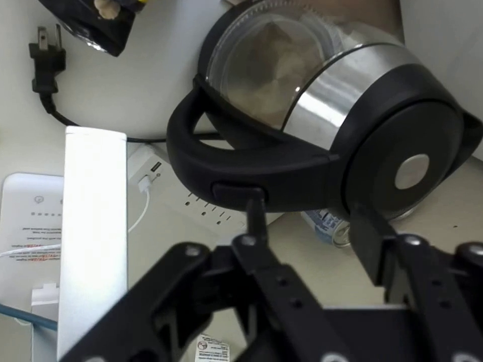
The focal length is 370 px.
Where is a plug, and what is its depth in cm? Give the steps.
Location: (46, 53)
Edges: (45, 28), (51, 94)
Size in the image = sqrt((51 - 45)**2 + (94 - 28)**2) = 66 px
Actual size ~ 5.3 cm
Distance = focal length * actual size / size in the image = 370 * 5.3 / 66 = 29.7 cm
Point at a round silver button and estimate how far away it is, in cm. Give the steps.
Location: (412, 170)
Edges: (396, 187), (427, 156)
Size in the image = sqrt((427 - 396)**2 + (187 - 156)**2) = 44 px
Actual size ~ 2.7 cm
Distance = focal length * actual size / size in the image = 370 * 2.7 / 44 = 22.7 cm
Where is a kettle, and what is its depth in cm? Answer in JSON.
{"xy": [348, 131], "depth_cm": 22.3}
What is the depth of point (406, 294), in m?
0.098
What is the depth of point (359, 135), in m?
0.219
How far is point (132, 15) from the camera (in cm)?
27.3
